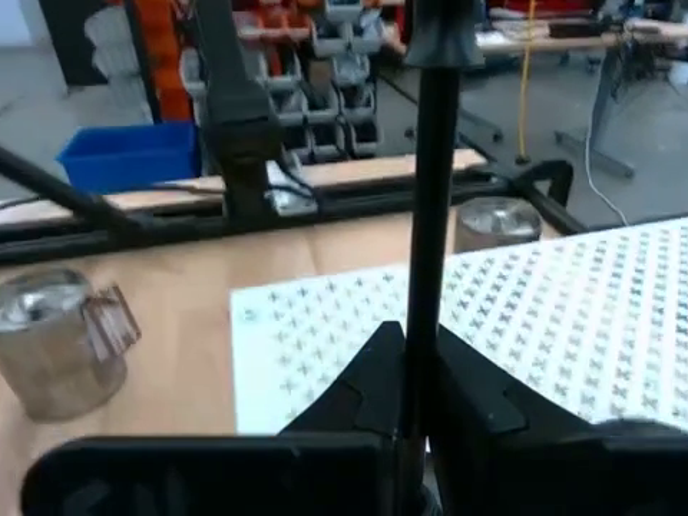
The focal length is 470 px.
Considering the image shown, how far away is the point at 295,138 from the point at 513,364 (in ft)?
6.864

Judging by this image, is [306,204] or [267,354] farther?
[306,204]

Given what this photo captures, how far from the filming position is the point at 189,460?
3.6 cm

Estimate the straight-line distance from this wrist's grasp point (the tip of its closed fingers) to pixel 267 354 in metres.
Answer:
0.127

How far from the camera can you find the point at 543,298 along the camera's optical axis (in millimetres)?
251

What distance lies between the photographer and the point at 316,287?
0.870 feet

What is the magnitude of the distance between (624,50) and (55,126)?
138.91 inches

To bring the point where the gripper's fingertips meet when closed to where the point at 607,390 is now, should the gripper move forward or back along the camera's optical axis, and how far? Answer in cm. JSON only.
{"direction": "forward", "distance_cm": 8.8}

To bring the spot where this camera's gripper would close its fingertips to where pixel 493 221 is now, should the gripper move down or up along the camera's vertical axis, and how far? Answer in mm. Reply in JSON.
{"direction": "up", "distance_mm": 52}

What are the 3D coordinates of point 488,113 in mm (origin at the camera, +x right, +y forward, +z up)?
(1090, 3470, 1089)

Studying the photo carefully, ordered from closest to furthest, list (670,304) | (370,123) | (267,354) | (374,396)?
1. (374,396)
2. (267,354)
3. (670,304)
4. (370,123)

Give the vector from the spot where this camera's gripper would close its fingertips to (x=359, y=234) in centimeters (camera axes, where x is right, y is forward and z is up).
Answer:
(0.4, 46.6, 4.8)

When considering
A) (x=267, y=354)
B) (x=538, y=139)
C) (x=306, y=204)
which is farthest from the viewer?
(x=538, y=139)

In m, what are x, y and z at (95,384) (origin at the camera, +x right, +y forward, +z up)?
(-0.189, 0.359, -0.097)

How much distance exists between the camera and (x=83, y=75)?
3739 millimetres

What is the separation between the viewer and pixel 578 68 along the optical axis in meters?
4.675

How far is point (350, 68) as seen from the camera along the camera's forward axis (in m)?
2.071

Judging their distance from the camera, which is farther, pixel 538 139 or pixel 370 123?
pixel 538 139

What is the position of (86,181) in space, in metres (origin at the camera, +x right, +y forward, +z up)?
(-1.096, 2.016, 0.327)

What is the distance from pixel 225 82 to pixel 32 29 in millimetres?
5250

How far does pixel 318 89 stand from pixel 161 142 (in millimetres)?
794

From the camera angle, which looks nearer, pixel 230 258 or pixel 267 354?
pixel 267 354

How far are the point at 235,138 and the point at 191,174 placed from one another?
172.8 cm

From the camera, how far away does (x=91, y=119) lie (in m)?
3.263

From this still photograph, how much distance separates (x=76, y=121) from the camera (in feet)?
10.638

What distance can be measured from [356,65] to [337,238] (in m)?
1.723

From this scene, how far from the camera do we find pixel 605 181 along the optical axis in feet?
8.620
